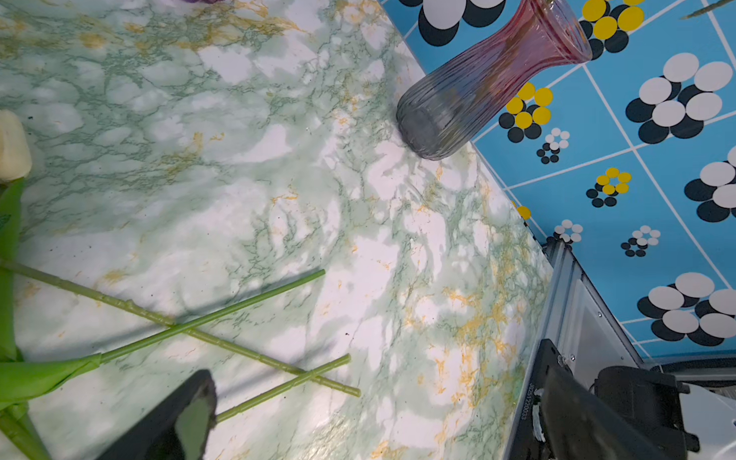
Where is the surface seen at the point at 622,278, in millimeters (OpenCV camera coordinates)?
(471, 82, 623)

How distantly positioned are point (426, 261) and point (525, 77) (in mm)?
221

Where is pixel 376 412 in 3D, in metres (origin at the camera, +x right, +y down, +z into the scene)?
(0.008, 0.151, 0.314)

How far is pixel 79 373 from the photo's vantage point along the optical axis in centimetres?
19.7

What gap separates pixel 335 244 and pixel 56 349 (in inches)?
8.22

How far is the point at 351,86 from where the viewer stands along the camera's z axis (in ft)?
1.40

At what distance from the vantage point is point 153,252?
0.808ft

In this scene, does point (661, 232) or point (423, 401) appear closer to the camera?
point (423, 401)

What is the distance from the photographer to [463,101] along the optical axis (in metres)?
0.38

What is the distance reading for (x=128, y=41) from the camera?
10.93 inches

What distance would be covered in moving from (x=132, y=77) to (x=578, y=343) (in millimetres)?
672

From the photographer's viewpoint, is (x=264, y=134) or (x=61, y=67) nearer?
(x=61, y=67)

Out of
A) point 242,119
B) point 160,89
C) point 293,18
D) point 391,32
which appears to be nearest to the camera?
point 160,89

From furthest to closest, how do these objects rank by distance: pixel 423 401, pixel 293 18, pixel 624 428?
pixel 293 18
pixel 423 401
pixel 624 428

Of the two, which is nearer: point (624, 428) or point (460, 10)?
point (624, 428)

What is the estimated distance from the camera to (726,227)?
1.622 ft

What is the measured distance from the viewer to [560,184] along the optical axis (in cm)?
59.5

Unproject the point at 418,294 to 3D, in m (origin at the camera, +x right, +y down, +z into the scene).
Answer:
(0.059, 0.066, 0.387)

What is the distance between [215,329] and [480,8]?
572mm

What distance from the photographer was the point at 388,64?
0.49m

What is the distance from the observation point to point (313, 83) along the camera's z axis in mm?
388

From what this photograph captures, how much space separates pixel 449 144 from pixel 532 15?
0.532 feet

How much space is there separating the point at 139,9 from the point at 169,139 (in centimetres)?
12.5
